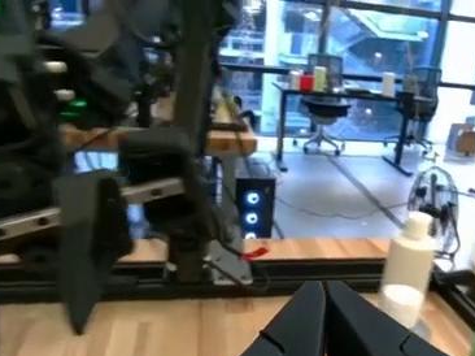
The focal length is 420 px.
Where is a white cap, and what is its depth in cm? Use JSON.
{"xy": [400, 298], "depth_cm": 29.8}
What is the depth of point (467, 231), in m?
3.007
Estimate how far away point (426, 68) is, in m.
4.597
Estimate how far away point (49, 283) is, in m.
0.525
